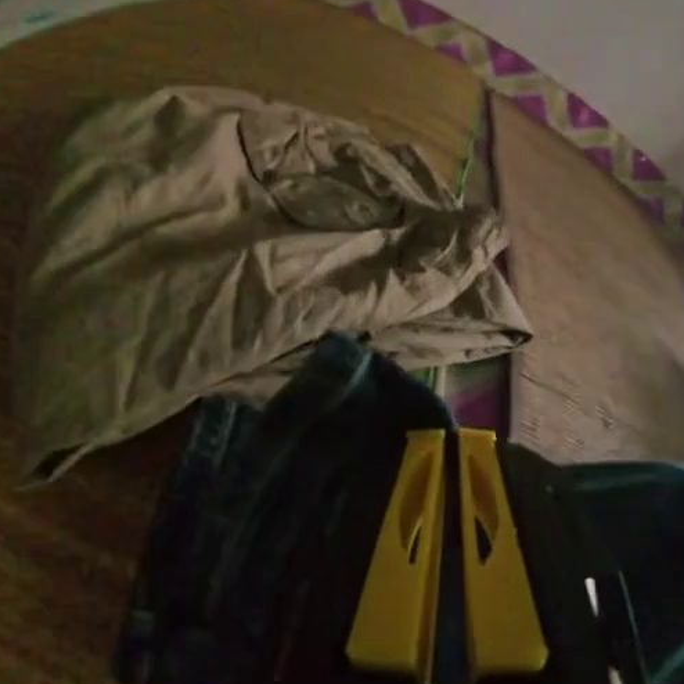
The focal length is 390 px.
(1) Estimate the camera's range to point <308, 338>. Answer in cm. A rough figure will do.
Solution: 27
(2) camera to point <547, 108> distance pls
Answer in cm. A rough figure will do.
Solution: 138
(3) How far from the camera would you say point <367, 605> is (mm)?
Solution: 63
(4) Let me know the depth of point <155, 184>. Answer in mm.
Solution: 296
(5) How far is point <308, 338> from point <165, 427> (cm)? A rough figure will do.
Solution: 11
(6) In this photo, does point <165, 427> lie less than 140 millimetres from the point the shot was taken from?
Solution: no
